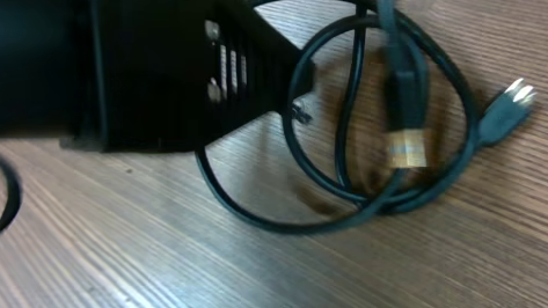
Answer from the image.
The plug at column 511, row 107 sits 15.8 centimeters from the camera.
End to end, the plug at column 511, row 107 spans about 3.2 centimeters.
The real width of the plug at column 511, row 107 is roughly 1.4 centimeters.
